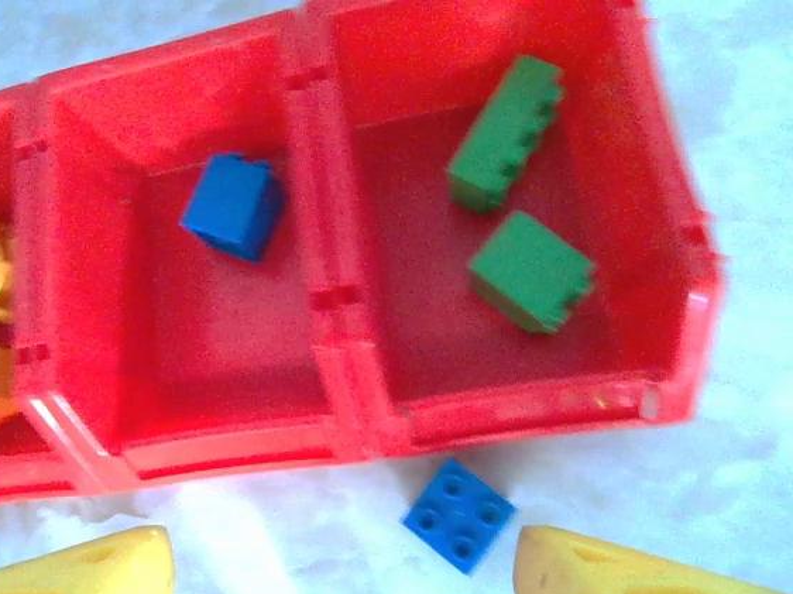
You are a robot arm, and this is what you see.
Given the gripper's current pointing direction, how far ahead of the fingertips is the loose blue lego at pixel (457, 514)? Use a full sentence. The approach-axis offset between the TCP and the loose blue lego at pixel (457, 514) is 9.2 centimetres.
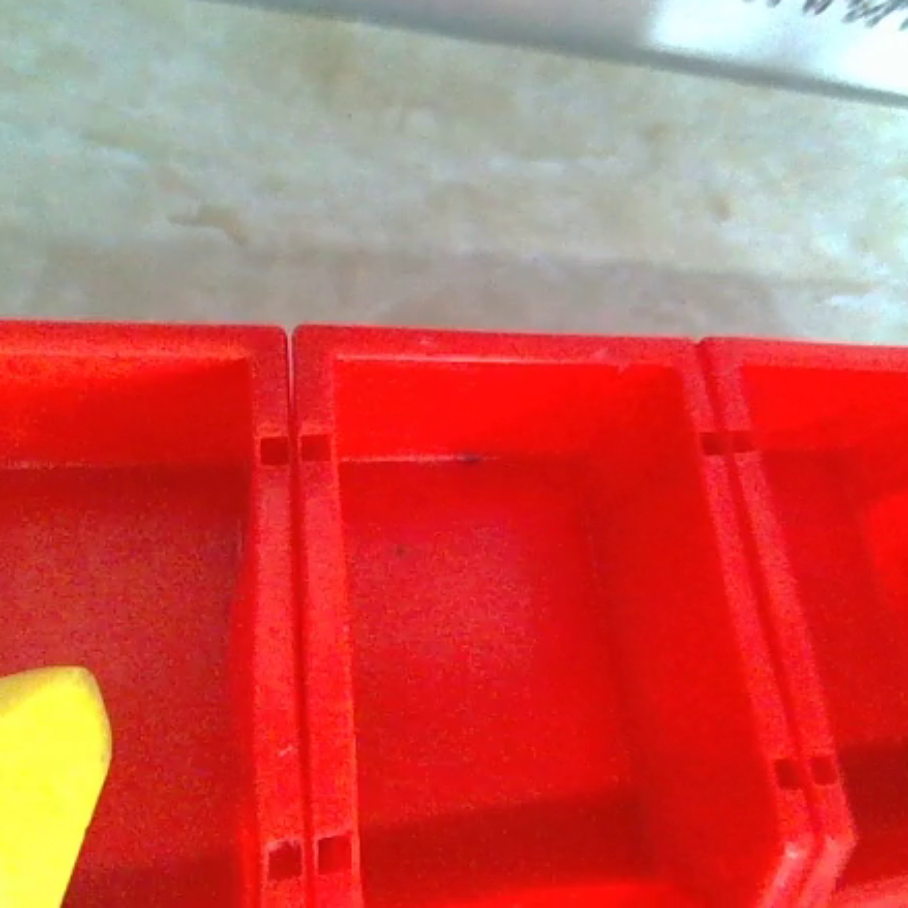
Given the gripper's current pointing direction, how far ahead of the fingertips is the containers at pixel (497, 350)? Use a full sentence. The approach-axis offset between the TCP and the containers at pixel (497, 350) is 14.1 centimetres.
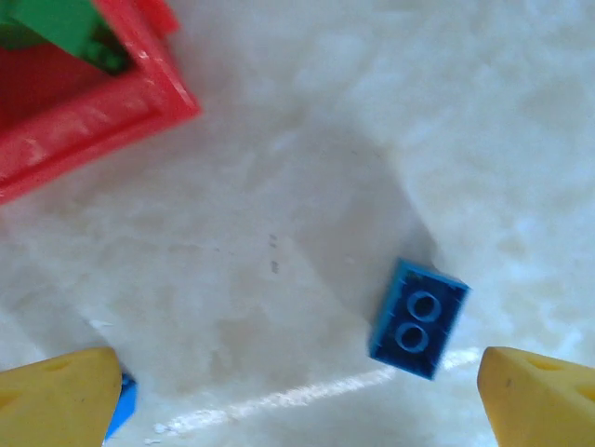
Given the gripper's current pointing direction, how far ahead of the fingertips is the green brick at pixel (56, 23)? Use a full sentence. The approach-axis offset between the TCP and the green brick at pixel (56, 23) is 12.1 centimetres.
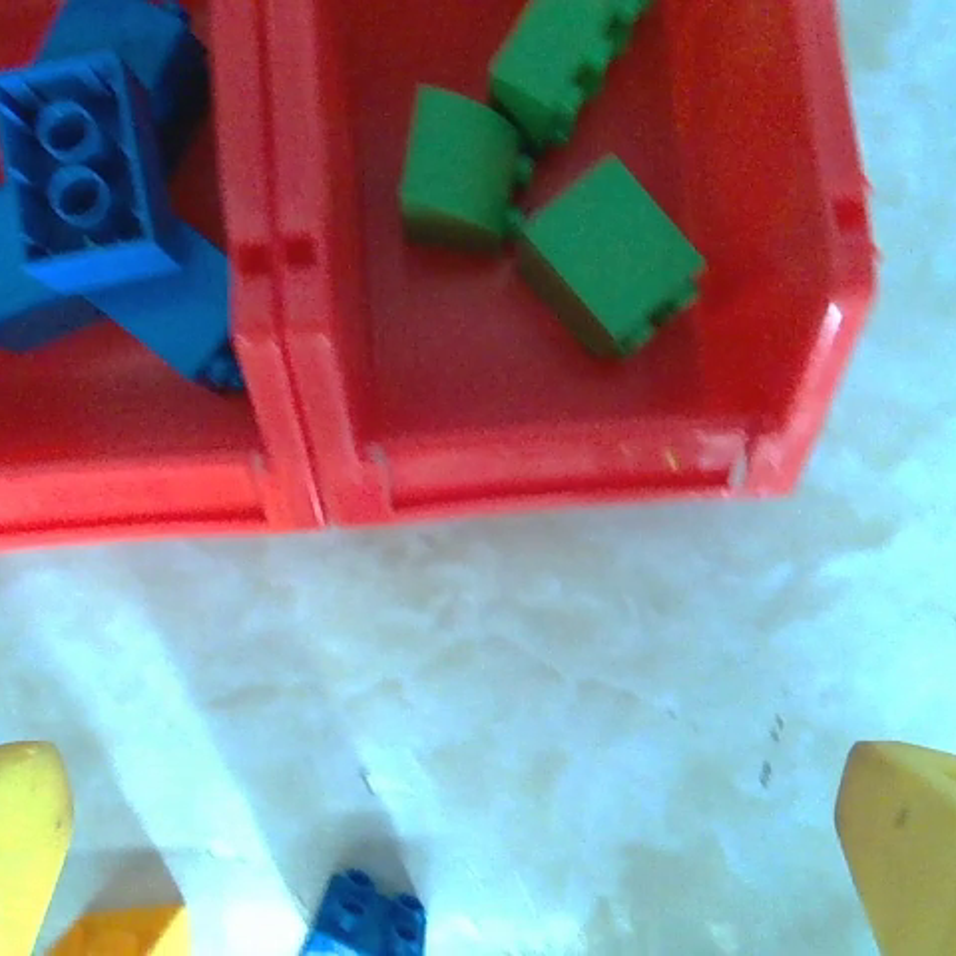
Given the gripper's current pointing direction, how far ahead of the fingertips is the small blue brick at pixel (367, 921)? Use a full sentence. The approach-axis offset between the TCP and the small blue brick at pixel (367, 921) is 7.0 centimetres.
